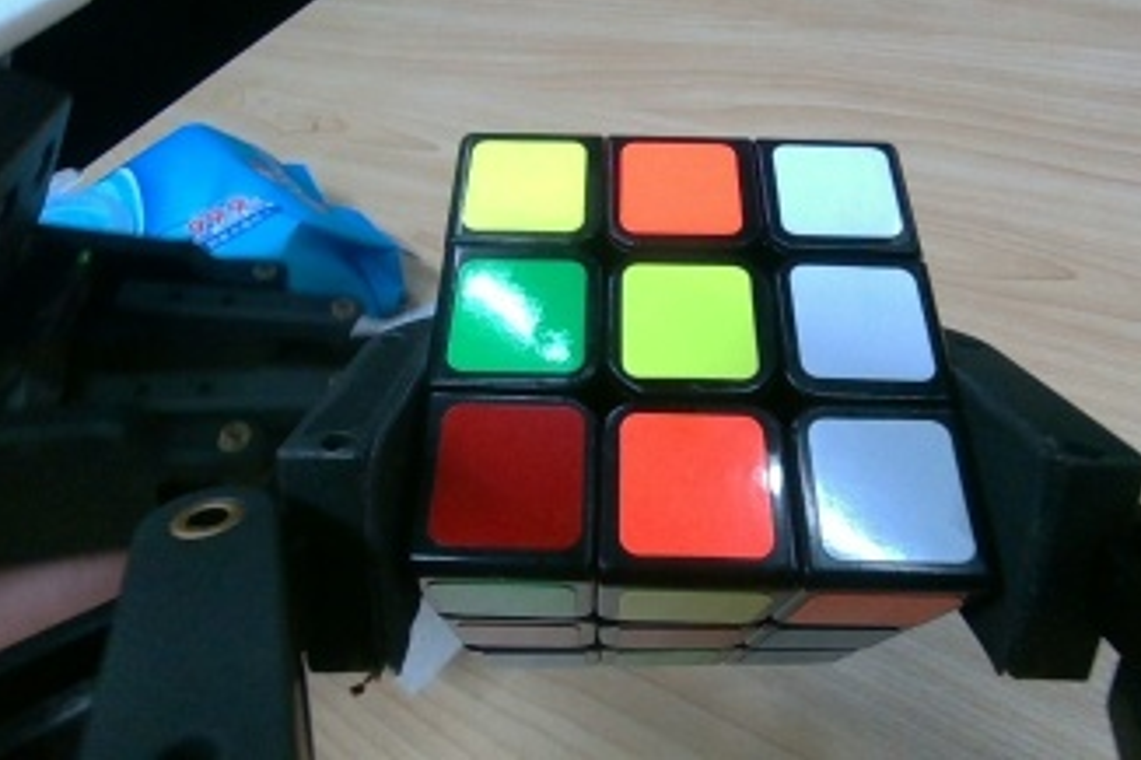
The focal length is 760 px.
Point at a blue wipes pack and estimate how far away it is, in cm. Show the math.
Location: (229, 197)
Endpoints: (112, 170), (405, 252)
Size in the image = √((405 − 112)² + (252 − 170)²) = 304 px
True size ≈ 11.3 cm
Depth = focal length × true size / size in the image = 760 × 11.3 / 304 = 28.2 cm
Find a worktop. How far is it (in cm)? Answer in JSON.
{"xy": [988, 92], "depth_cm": 30.0}
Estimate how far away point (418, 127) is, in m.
0.391
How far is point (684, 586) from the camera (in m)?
0.074
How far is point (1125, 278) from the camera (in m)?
0.229
